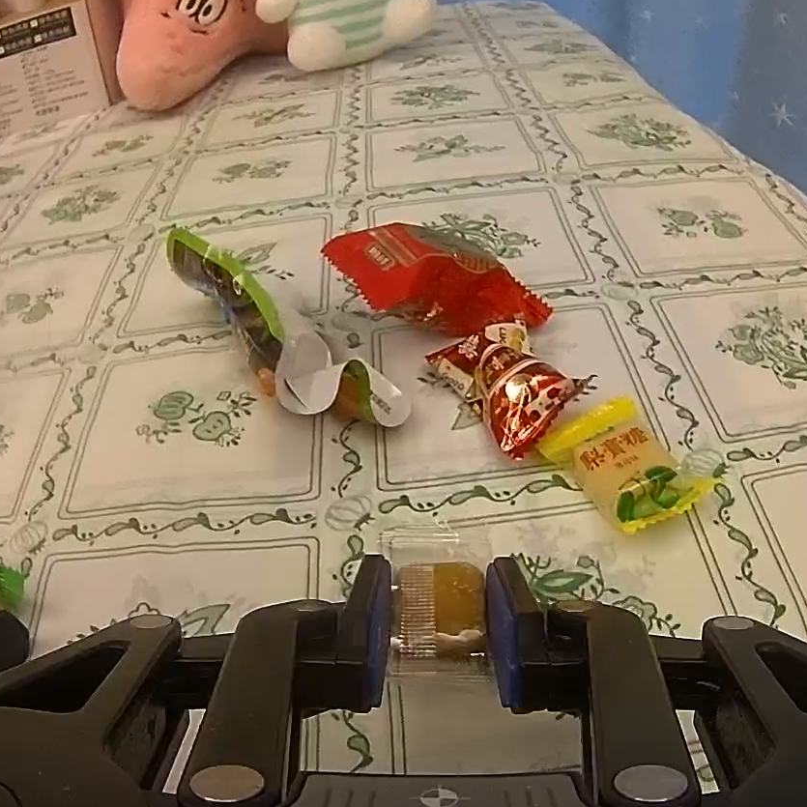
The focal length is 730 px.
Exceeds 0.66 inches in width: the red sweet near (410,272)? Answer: yes
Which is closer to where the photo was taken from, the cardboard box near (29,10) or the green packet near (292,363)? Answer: the green packet
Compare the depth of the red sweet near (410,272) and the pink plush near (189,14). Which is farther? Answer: the pink plush
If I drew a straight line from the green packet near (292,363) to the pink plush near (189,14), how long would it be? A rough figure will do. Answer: roughly 16 inches
